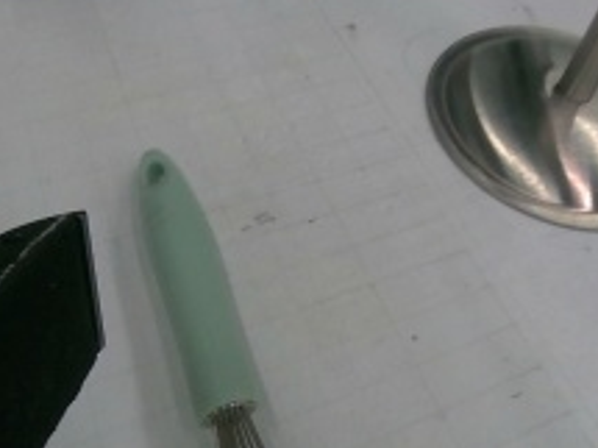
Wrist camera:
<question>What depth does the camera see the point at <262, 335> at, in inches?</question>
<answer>Roughly 9.5 in from the viewpoint.</answer>
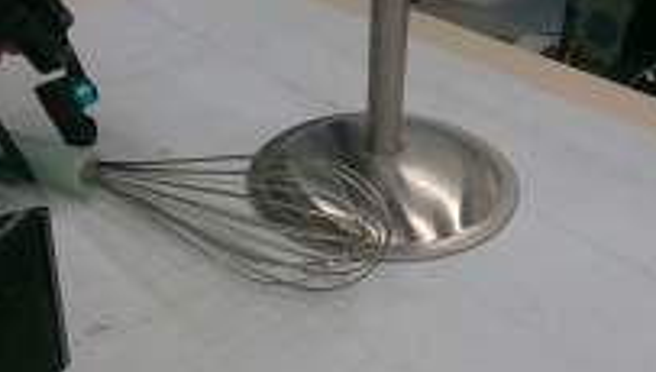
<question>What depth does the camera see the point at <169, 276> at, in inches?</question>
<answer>Roughly 12.6 in from the viewpoint.</answer>
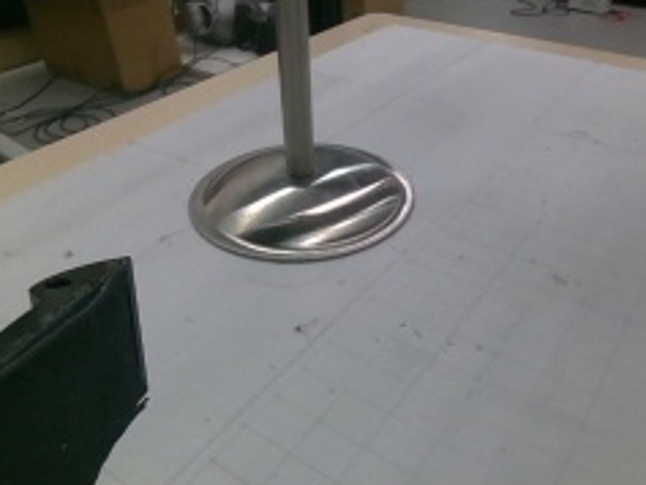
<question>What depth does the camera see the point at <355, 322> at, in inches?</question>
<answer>Roughly 11.8 in from the viewpoint.</answer>
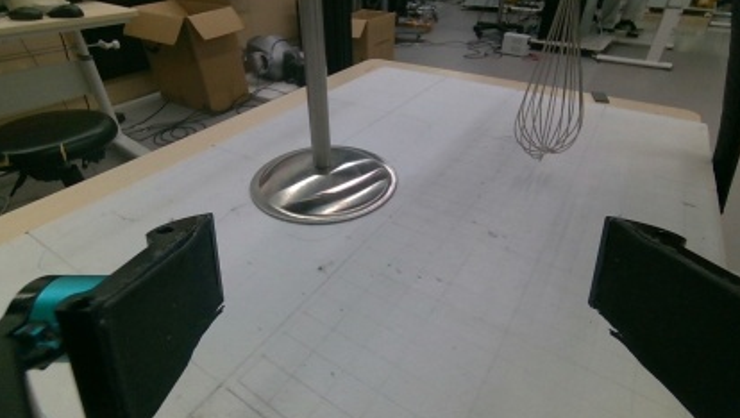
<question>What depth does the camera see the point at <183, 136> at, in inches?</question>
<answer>Roughly 74.4 in from the viewpoint.</answer>
